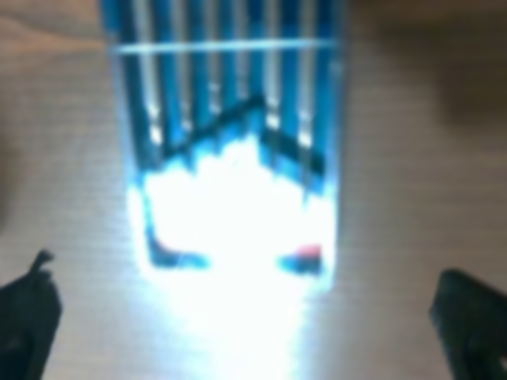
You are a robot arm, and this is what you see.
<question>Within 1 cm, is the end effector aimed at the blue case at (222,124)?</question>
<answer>No.</answer>
